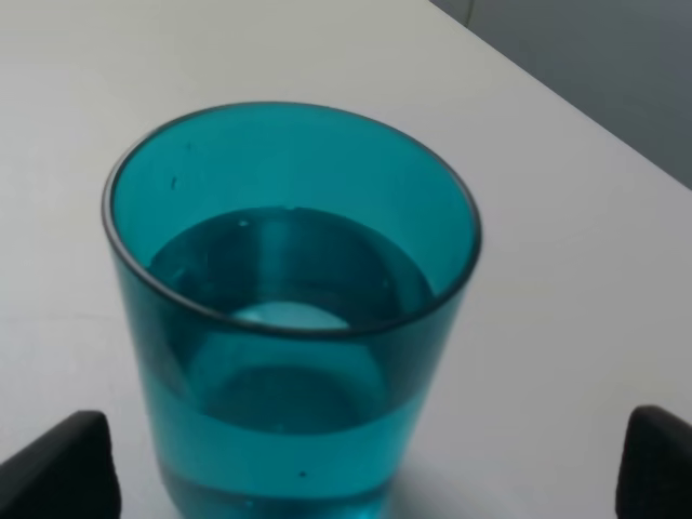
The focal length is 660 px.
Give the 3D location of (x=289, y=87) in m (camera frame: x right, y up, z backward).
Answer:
(-0.028, 0.084, -0.317)

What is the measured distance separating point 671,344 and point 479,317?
2.67 inches

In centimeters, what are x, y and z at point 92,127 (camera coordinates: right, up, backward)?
(-10.8, 5.7, -28.1)

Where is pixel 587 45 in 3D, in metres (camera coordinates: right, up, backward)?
(0.173, 0.155, -0.481)

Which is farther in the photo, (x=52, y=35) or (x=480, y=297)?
(x=52, y=35)

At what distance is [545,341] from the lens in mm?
226

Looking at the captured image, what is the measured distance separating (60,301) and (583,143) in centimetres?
23.6

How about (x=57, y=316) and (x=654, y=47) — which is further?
(x=654, y=47)

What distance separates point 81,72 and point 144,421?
0.190 m

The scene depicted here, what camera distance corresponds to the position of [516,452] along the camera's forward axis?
0.639ft

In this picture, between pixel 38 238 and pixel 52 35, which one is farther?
pixel 52 35

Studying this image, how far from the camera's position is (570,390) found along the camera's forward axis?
0.698 feet

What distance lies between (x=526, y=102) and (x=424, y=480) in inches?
8.46

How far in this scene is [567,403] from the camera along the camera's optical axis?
20.9 centimetres

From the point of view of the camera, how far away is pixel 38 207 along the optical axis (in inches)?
9.60

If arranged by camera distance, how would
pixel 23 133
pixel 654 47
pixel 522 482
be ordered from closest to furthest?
pixel 522 482 < pixel 23 133 < pixel 654 47

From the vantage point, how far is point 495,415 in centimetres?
20.3

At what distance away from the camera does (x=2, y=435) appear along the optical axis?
0.596 feet

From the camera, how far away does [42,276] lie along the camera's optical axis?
0.727 ft

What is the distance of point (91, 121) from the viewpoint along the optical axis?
0.929ft

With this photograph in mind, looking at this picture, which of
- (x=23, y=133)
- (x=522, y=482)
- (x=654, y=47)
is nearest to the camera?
(x=522, y=482)

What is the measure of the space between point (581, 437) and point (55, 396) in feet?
0.511

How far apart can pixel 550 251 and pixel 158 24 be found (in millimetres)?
232
